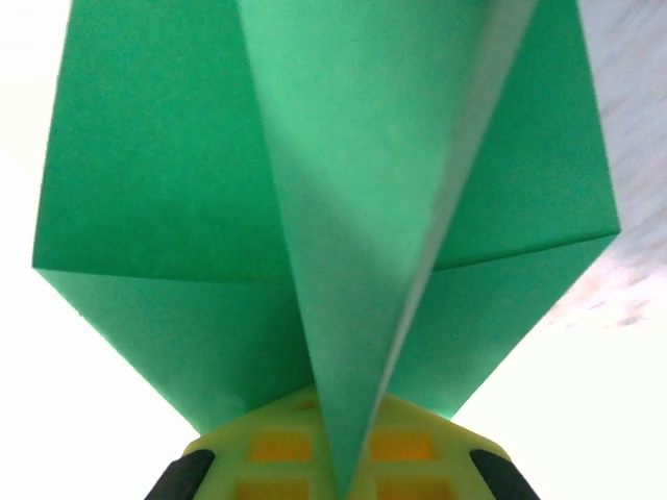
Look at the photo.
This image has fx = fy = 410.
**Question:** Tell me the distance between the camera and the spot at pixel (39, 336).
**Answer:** Estimated at 0.148 m.

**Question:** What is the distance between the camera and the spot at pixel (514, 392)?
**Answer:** Estimated at 0.117 m.

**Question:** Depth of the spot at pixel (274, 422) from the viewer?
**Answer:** 0.072 m, roughly.

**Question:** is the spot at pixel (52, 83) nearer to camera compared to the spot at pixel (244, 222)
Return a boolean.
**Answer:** false

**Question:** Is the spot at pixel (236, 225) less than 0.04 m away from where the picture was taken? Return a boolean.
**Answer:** false

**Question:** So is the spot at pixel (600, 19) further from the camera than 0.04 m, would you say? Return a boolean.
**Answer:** true

